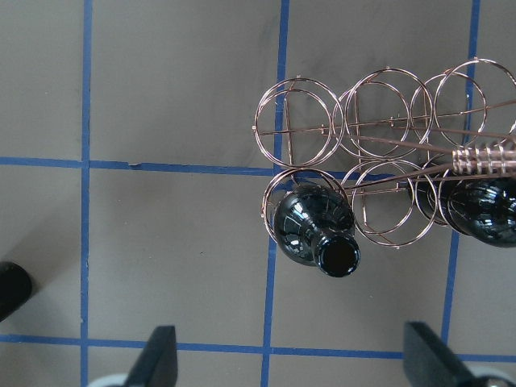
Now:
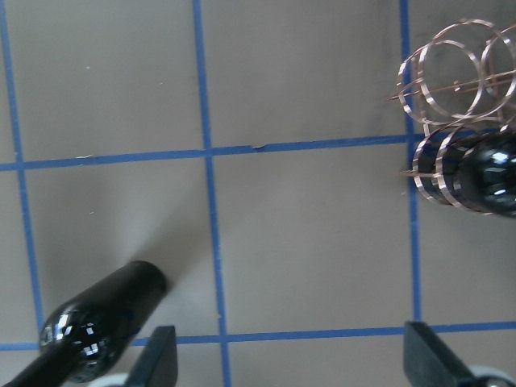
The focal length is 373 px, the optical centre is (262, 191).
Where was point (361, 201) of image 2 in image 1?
[224, 226]
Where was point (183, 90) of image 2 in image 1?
[67, 103]
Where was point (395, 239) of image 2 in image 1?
[252, 265]
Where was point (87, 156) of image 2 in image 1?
out of view
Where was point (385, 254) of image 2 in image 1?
[242, 278]
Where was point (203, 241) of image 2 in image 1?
[73, 248]
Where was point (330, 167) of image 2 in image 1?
[198, 192]
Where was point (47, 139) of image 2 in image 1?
out of view
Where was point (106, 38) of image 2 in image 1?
out of view
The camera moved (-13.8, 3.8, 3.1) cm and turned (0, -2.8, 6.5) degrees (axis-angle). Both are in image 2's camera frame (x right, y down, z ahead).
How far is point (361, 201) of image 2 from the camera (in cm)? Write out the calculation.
In image 1: (224, 226)
Lens distortion: small
With the camera's turn undone = (224, 226) rotated by (0, 2.8, -6.5) degrees = (246, 229)
Shift in x = 246 - 361 = -115 px
Pixels from centre = 246 - 262 = -16 px
Depth = (focal length × move right - pixels from centre × move ahead) / shift = (373 × (-13.8) - (-16) × 3.1) / (-115) = (-5147.4 - (-49.6)) / (-115) = -5097.8 / (-115) = 44.3 cm
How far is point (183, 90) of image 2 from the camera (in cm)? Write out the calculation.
In image 1: (67, 103)
Lens distortion: small
With the camera's turn undone = (67, 103) rotated by (0, 2.8, -6.5) degrees = (81, 126)
Shift in x = 81 - 183 = -102 px
Pixels from centre = 81 - 262 = -181 px
Depth = (focal length × move right - pixels from centre × move ahead) / shift = (373 × (-13.8) - (-181) × 3.1) / (-102) = (-5147.4 - (-561.1)) / (-102) = -4586.3 / (-102) = 45.0 cm
